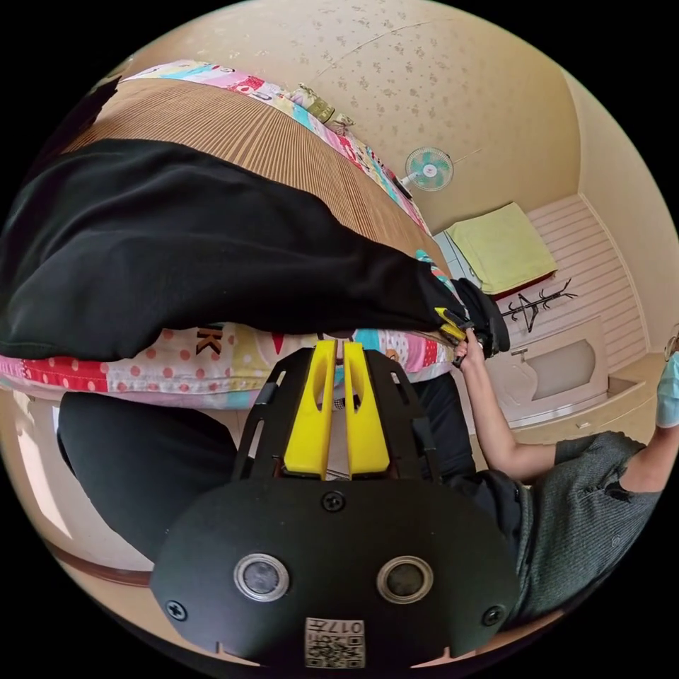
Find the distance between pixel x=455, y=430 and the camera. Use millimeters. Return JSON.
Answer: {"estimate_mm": 491}
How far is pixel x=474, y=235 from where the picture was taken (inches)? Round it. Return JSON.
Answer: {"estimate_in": 74}
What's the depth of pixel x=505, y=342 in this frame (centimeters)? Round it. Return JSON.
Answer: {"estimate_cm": 76}
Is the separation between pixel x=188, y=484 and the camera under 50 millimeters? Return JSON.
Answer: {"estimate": false}
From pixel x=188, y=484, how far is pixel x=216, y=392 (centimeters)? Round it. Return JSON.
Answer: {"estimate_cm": 9}
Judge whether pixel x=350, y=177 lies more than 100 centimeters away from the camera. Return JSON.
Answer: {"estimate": false}
